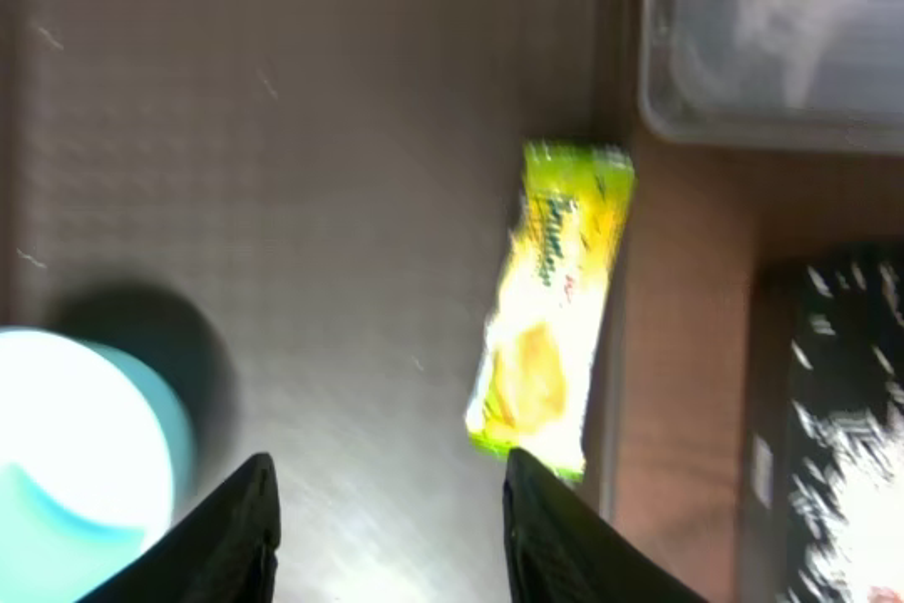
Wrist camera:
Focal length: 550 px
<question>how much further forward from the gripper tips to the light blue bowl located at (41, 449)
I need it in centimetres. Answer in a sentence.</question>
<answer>The gripper's remaining advance to be level with the light blue bowl located at (41, 449) is 14.2 centimetres.</answer>
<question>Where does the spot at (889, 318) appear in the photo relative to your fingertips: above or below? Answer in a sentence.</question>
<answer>The spot at (889, 318) appears above the fingertips in the photo.</answer>
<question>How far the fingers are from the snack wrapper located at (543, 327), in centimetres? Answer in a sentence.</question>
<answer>The gap from the gripper tips to the snack wrapper located at (543, 327) is around 15.1 centimetres.</answer>
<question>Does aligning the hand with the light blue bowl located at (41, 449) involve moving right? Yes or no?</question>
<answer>No</answer>
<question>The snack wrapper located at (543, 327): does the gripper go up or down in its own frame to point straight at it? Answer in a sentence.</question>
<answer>For pointing at the snack wrapper located at (543, 327), the required vertical shift in gripper coordinates is down.</answer>
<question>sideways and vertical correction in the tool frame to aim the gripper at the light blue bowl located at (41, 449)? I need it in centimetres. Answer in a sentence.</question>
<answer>The alignment correction needed for the light blue bowl located at (41, 449) in the end effector's frame is 17.1 centimetres to the left and 11.0 centimetres down.</answer>
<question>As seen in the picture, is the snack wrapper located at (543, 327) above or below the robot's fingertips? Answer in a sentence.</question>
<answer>The snack wrapper located at (543, 327) appears above the robot's fingertips in the picture.</answer>
